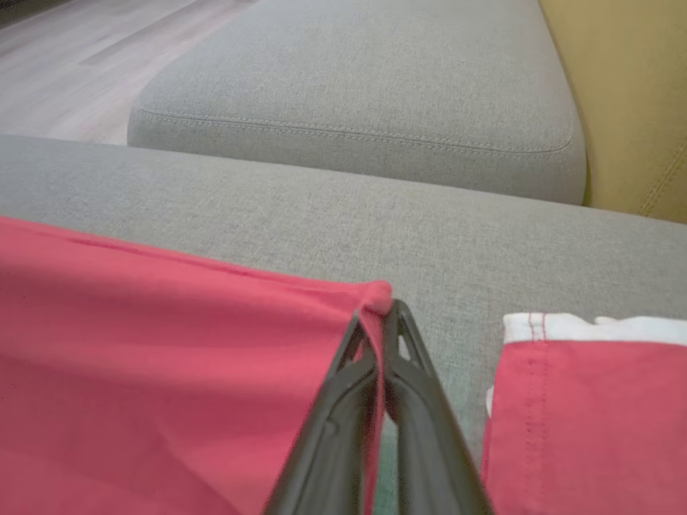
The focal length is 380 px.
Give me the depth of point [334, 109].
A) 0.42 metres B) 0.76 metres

A) 0.42 metres

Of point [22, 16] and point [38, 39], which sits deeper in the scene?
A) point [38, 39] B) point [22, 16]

B) point [22, 16]

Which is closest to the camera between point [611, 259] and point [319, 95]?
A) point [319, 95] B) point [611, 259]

B) point [611, 259]

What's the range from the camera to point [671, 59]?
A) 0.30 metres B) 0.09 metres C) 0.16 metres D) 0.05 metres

A) 0.30 metres

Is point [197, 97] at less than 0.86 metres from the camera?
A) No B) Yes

B) Yes

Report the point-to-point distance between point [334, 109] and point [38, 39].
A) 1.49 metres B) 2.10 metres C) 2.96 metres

B) 2.10 metres

